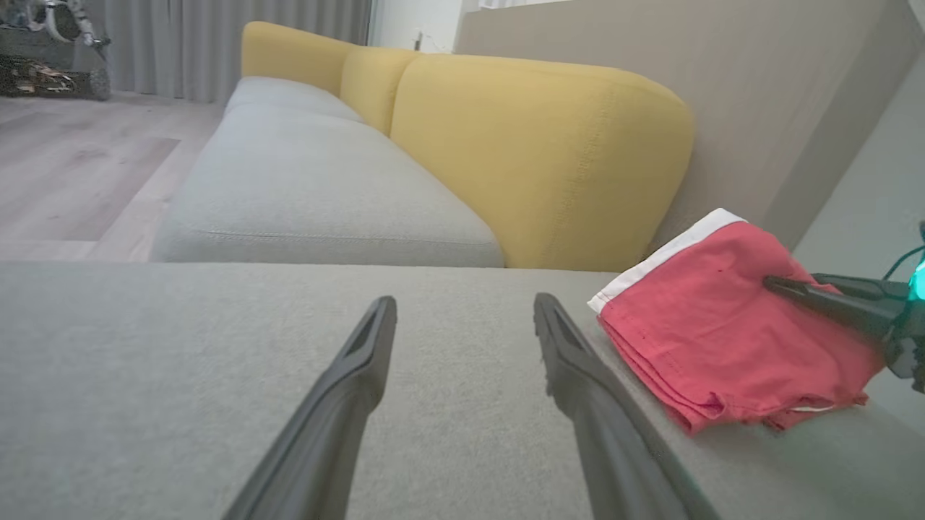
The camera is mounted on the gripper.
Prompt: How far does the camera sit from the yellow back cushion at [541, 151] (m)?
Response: about 0.667 m

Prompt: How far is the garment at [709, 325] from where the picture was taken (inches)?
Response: about 11.2 in

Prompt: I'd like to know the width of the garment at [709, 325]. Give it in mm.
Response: about 146 mm

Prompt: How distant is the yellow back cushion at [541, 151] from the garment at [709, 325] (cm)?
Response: about 47.5 cm

